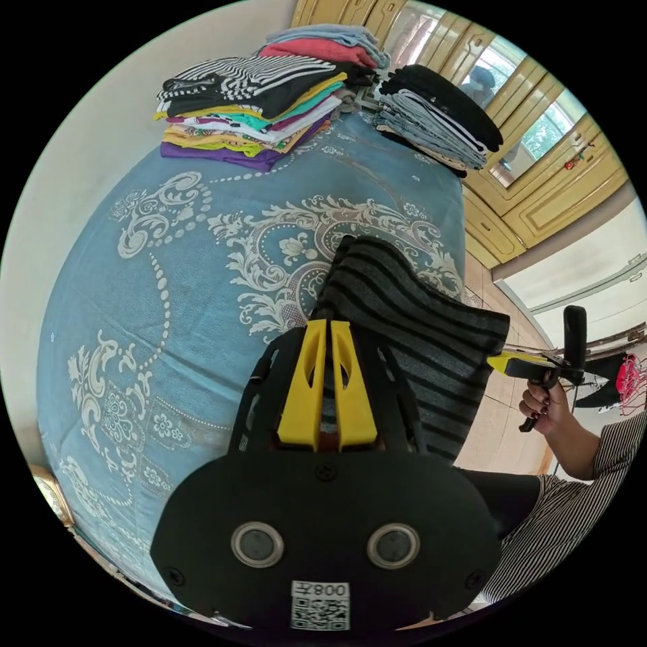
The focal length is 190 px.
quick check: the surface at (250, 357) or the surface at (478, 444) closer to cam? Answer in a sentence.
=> Between the surface at (250, 357) and the surface at (478, 444), the one that comes first in depth is the surface at (250, 357).
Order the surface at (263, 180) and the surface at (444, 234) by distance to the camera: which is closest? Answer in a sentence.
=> Of the surface at (263, 180) and the surface at (444, 234), nearest the camera position is the surface at (263, 180).
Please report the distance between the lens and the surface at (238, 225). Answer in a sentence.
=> In camera coordinates, the surface at (238, 225) has a depth of 12.4 in.
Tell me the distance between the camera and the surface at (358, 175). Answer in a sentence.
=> The surface at (358, 175) lies at roughly 15.6 in from the camera.
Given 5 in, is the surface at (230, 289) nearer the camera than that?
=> no
